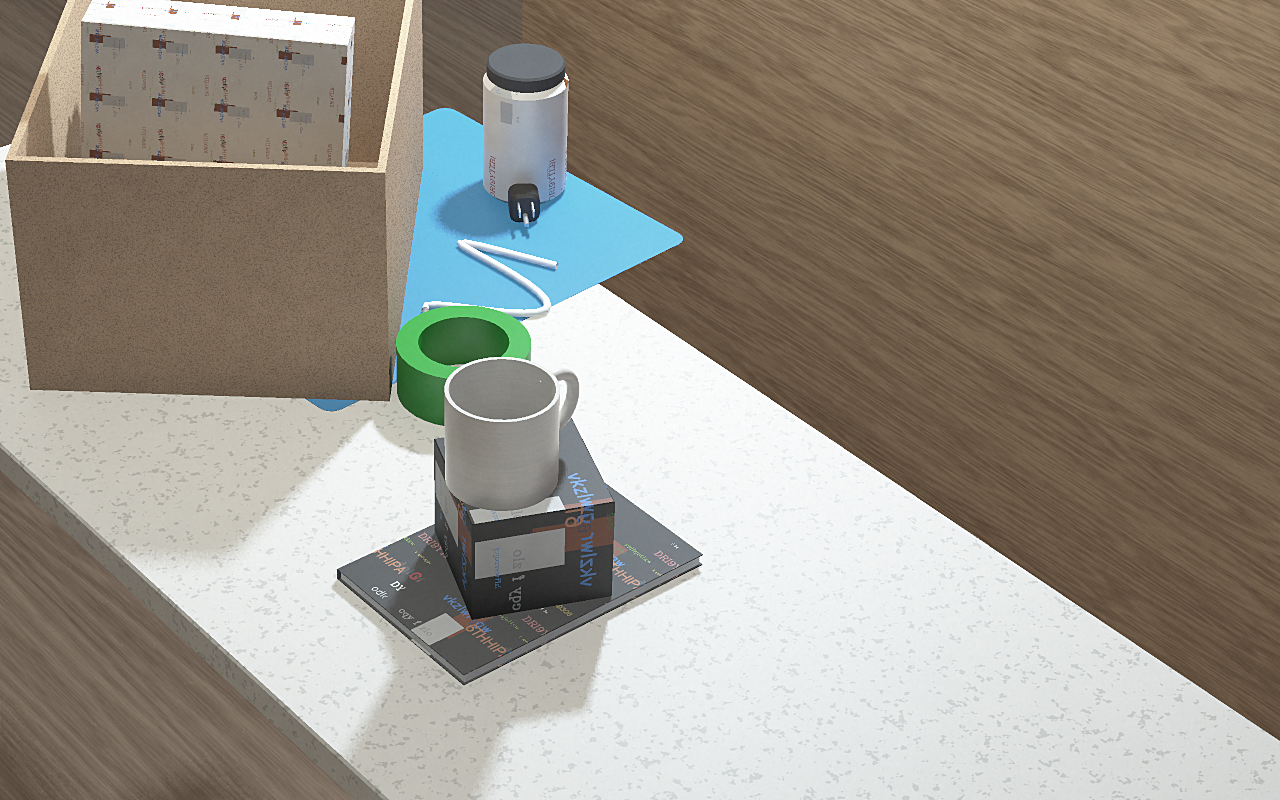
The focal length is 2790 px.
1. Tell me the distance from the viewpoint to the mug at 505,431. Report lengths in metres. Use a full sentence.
The distance from the camera to the mug at 505,431 is 2.01 metres.
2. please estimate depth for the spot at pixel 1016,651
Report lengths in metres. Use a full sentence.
Along the camera's viewing axis, the spot at pixel 1016,651 is 2.09 metres out.
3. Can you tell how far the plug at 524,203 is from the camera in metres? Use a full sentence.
Looking through the camera, the plug at 524,203 is about 2.56 metres away.
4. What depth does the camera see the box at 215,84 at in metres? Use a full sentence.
Along the camera's viewing axis, the box at 215,84 is 2.29 metres out.
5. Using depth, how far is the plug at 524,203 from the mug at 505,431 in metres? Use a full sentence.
The segment joining the plug at 524,203 and the mug at 505,431 has a length of 0.59 metres.
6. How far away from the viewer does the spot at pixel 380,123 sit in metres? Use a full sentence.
The spot at pixel 380,123 sits 2.63 metres from the camera.
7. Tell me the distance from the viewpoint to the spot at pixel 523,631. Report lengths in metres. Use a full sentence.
Measured from the camera, the spot at pixel 523,631 is 2.07 metres away.
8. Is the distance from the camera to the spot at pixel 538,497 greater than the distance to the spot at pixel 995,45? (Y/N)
N.
